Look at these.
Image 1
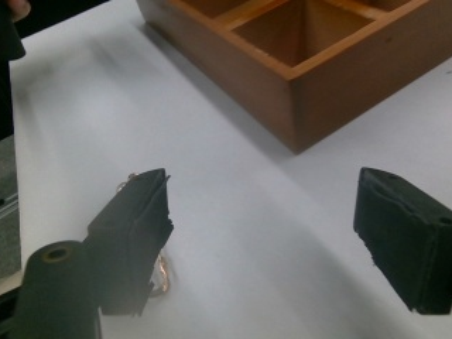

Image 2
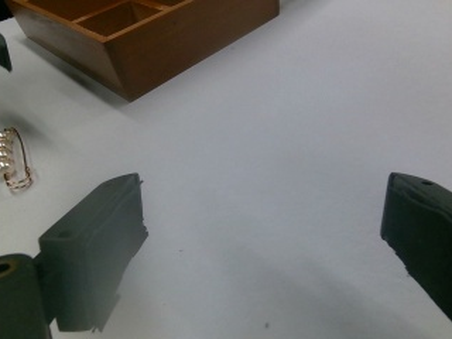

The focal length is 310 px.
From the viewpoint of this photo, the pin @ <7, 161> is 22.1 centimeters away.
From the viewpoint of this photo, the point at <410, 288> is 12.0 centimeters away.
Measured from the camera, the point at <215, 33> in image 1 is 17.6 centimeters away.
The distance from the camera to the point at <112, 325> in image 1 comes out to 13.7 centimeters.
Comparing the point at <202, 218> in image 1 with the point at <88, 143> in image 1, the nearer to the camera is the point at <202, 218> in image 1.
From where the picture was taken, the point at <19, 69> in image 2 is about 33.7 centimeters away.
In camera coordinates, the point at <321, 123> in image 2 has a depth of 19.7 centimeters.
